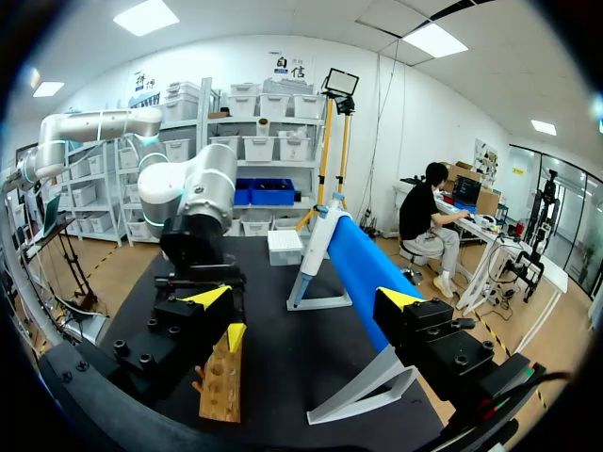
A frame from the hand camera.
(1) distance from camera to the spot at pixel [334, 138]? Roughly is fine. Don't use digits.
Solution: Two hundred twenty-five centimetres.
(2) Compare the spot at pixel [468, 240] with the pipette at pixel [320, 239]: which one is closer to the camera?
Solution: The pipette at pixel [320, 239].
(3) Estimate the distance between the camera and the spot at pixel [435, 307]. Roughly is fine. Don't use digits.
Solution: Six centimetres.
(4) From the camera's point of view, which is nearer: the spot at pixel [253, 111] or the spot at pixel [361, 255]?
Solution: The spot at pixel [361, 255].
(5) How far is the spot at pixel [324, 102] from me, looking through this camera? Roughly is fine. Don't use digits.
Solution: One hundred sixty-two centimetres.
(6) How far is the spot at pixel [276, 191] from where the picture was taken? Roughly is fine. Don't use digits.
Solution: One hundred eighty-one centimetres.
